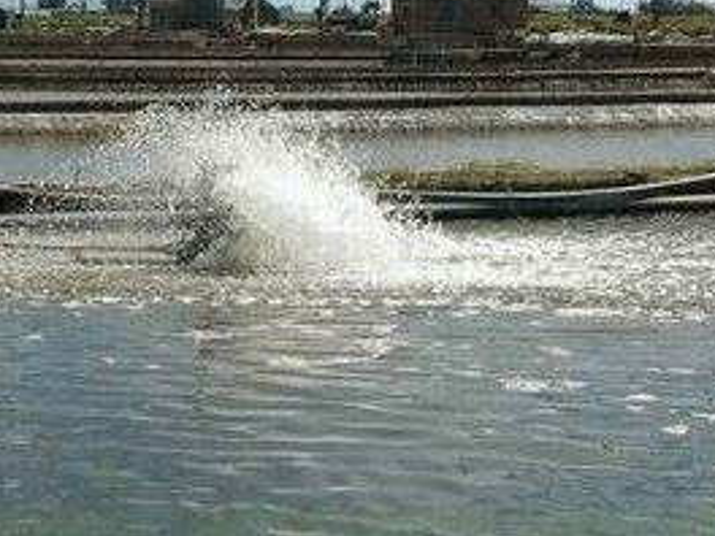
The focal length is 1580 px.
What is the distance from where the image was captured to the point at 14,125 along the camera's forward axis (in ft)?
130

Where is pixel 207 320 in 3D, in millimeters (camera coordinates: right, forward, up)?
(-1609, 16944, -567)

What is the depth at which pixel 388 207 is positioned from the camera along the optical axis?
23.6m

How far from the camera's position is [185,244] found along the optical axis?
21.2 metres

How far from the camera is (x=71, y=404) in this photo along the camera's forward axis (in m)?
13.3

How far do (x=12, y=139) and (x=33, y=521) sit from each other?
2979cm

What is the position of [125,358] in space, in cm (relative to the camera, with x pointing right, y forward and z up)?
(-221, 1508, -87)

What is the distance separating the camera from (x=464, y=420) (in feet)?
41.9

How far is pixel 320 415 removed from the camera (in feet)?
42.3

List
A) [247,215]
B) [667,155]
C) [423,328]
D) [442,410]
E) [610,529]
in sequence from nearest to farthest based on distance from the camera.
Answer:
[610,529] → [442,410] → [423,328] → [247,215] → [667,155]

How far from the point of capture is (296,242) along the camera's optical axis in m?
20.9

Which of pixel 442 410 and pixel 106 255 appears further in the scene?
pixel 106 255

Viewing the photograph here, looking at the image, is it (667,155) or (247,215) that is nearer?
(247,215)

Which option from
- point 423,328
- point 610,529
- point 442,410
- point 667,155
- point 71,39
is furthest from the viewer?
point 71,39

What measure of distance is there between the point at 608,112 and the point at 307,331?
3340cm

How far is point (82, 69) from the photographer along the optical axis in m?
53.0

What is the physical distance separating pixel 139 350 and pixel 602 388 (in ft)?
15.0

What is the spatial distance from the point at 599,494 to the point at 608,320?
6.44 meters

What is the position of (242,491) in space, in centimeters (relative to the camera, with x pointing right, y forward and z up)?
(-80, 1088, -154)

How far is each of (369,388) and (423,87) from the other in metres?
39.3

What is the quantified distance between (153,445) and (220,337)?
4116 millimetres

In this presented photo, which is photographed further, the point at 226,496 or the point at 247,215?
the point at 247,215

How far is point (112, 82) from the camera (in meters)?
48.9
